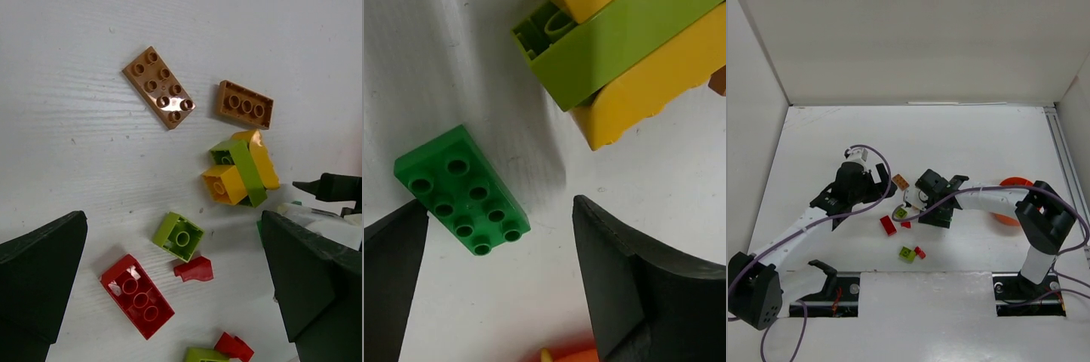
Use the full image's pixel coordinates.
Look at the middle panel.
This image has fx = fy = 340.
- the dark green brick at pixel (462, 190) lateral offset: 1.4 cm left
